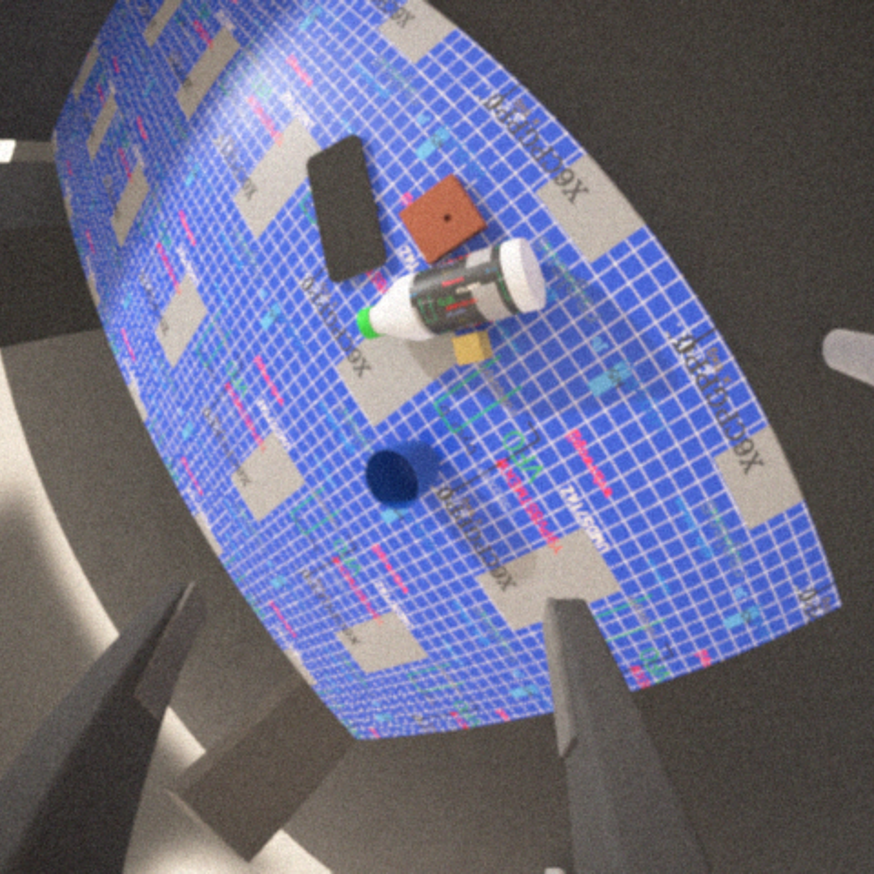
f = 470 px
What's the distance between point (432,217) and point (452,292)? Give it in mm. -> Approx. 94 millimetres
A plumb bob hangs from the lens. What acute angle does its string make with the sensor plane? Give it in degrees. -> Approx. 59 degrees
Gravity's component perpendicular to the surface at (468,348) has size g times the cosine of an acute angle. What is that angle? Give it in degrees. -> Approx. 1 degree
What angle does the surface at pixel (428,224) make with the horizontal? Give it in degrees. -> Approx. 0 degrees
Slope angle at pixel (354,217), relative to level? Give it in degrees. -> Approx. 0 degrees
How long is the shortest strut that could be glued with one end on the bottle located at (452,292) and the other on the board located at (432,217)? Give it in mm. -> Approx. 12 millimetres
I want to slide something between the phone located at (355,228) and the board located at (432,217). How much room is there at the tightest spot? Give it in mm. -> Approx. 27 millimetres
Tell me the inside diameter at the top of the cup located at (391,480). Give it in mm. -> Approx. 59 millimetres
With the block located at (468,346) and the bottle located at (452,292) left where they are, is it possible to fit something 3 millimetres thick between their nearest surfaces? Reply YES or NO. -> YES
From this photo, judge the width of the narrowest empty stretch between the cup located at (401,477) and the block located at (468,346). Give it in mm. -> Approx. 90 millimetres
